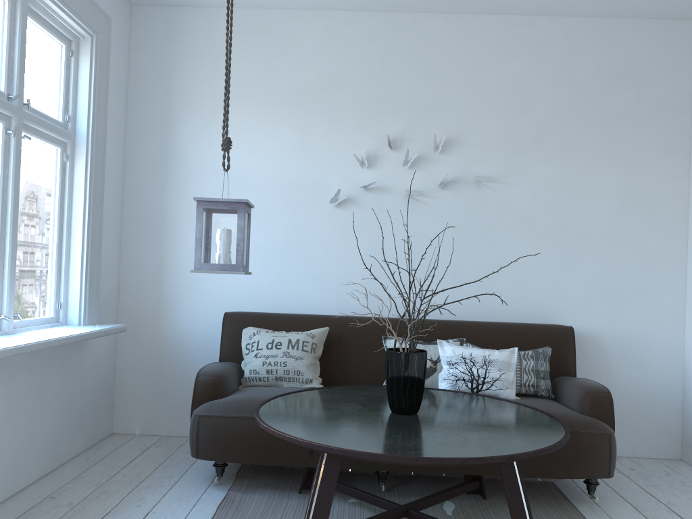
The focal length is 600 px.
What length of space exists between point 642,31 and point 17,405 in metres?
4.20

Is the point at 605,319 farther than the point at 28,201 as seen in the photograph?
Yes

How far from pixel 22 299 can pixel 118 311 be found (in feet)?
3.19

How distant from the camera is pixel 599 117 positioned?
3847 mm

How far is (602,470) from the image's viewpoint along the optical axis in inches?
114

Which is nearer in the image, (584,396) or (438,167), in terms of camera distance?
(584,396)

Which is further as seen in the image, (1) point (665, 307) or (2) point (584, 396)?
(1) point (665, 307)

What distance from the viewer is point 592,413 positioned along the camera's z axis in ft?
9.96

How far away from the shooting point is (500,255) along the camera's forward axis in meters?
3.85

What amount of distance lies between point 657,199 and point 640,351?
0.97m

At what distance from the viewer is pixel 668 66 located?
3840mm

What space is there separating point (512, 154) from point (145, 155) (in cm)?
239

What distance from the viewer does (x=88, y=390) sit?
11.6ft

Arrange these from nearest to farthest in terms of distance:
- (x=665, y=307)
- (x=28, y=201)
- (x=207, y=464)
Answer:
(x=28, y=201)
(x=207, y=464)
(x=665, y=307)

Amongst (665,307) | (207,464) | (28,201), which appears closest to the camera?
(28,201)

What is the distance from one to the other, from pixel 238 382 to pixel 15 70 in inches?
75.4

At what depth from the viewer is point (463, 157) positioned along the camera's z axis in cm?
387

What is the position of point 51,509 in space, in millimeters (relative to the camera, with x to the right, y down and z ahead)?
(-1302, 1054, 2645)

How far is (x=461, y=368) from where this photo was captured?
10.8ft

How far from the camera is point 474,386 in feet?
10.7

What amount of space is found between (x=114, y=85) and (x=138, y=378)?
1869 millimetres

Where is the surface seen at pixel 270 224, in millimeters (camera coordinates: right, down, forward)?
(-490, -302, 3897)

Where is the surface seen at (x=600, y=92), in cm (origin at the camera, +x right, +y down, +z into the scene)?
(163, -114, 385)
